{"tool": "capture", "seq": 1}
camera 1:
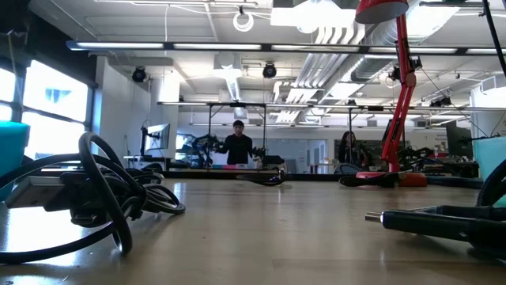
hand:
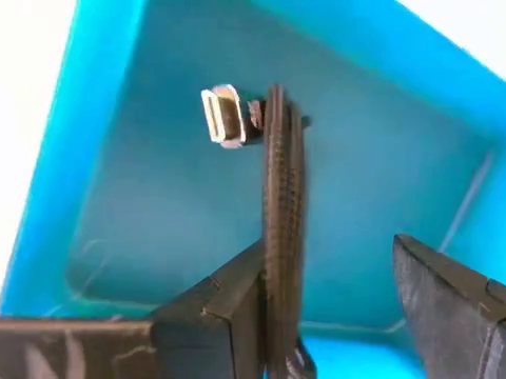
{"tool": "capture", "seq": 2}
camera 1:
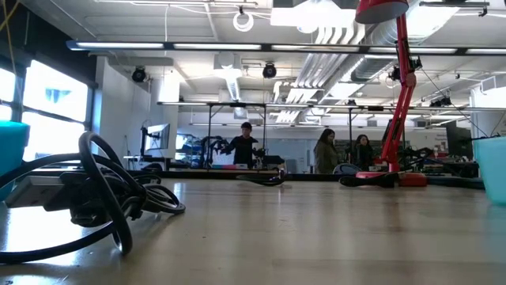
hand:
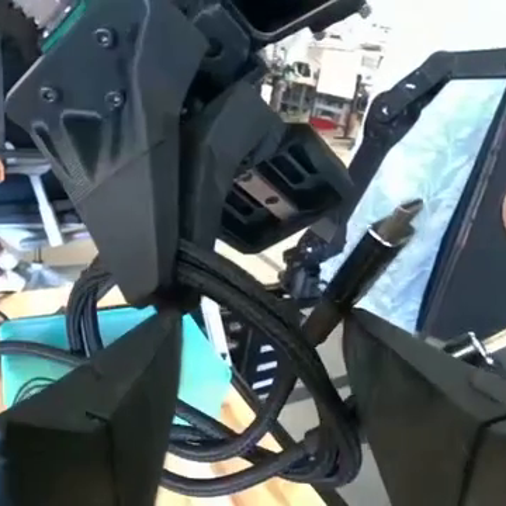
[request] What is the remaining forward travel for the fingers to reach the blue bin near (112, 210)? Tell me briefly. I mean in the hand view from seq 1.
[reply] It's 2.3 inches.
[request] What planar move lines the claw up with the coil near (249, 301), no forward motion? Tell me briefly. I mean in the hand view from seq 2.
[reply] I'd say 0.2 inches to the left and 0.3 inches up.
